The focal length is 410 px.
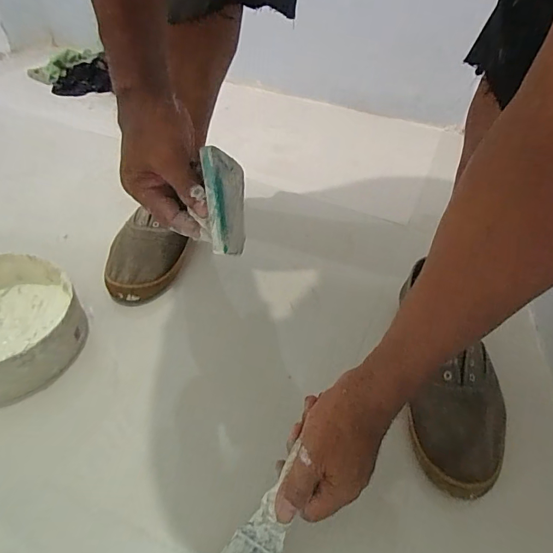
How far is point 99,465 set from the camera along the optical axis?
797 millimetres

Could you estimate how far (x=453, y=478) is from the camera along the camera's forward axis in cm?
41.4

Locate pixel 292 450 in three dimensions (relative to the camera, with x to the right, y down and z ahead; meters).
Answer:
(0.017, 0.157, 0.380)

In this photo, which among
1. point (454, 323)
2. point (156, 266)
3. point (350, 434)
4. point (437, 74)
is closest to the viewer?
point (454, 323)

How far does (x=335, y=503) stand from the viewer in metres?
0.349

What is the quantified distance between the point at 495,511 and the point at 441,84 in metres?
0.889

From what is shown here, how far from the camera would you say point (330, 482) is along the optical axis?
336 mm

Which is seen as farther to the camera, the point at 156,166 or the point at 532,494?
the point at 532,494

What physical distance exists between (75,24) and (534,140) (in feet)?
5.317

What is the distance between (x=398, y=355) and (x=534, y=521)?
32.2cm

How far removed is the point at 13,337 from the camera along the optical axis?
21.09 inches

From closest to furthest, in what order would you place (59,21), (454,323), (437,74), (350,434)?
(454,323) → (350,434) → (437,74) → (59,21)

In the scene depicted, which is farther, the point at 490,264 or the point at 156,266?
the point at 156,266

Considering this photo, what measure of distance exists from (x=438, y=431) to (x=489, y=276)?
0.245 m

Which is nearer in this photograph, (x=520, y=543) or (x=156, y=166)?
(x=156, y=166)

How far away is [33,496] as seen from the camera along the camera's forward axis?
70.3 centimetres

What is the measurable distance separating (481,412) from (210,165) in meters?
0.389

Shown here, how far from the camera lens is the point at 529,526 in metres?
0.449

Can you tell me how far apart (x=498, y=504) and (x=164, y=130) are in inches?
21.93

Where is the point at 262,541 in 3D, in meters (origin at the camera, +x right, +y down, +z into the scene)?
(-0.010, 0.226, 0.364)

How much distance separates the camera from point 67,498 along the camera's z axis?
0.744m

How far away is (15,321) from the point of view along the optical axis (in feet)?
1.829

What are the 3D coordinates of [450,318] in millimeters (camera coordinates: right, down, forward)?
(122, 28, 279)
